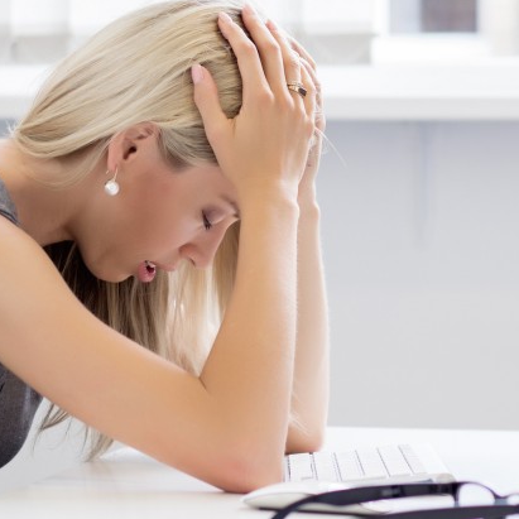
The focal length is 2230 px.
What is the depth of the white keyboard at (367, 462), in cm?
181.9
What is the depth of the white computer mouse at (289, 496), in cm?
167.0
